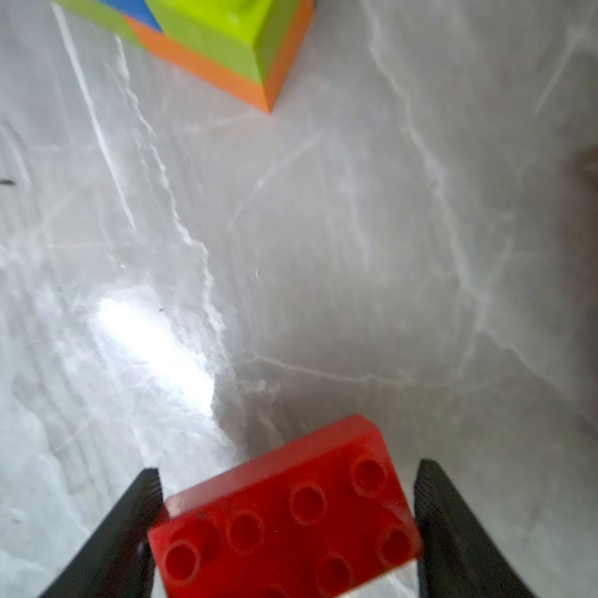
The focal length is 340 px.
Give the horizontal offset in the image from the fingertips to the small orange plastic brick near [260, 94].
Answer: Left 0.2cm
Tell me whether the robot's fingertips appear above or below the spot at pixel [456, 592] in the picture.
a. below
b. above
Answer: b
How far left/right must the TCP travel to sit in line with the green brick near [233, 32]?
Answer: Left 0.8cm
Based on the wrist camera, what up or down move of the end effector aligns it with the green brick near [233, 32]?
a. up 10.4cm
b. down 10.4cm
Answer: a
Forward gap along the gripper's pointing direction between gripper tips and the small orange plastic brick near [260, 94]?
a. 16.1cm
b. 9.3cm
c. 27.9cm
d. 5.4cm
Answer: d
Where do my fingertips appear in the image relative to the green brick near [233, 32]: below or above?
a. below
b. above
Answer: a
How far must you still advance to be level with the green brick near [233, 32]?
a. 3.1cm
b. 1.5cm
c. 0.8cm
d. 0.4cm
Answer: a
